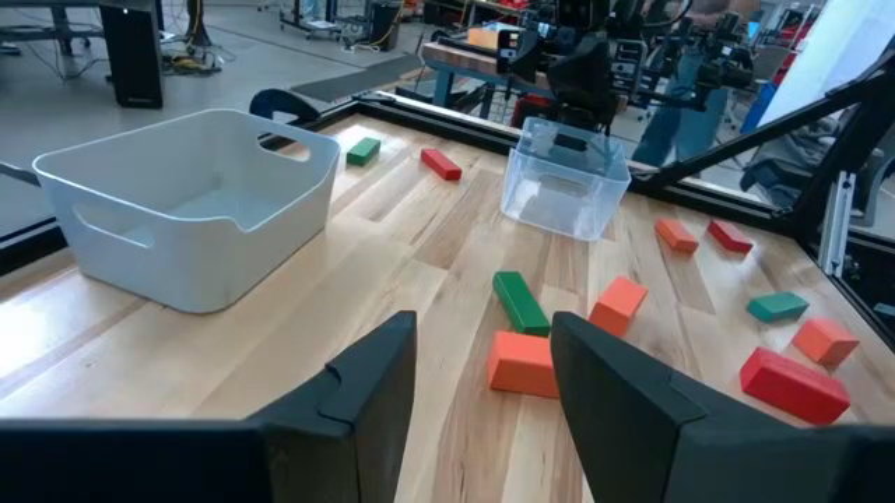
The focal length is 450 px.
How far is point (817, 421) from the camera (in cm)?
34.3
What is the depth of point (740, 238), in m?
0.60
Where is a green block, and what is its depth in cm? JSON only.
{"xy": [526, 316], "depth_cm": 36.5}
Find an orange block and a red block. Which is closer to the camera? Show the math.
Orange block: pixel (520, 362), depth ≈ 29.9 cm
Red block: pixel (790, 386), depth ≈ 34.3 cm
Compare the depths: 29.9 < 34.3
Closer: orange block
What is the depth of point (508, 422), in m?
0.29
